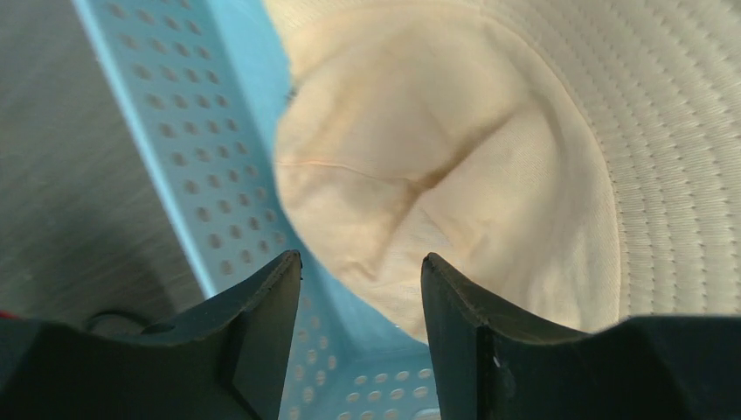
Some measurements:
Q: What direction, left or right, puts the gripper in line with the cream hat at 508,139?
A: right
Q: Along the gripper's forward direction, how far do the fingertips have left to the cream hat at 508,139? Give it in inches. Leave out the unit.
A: 2.8
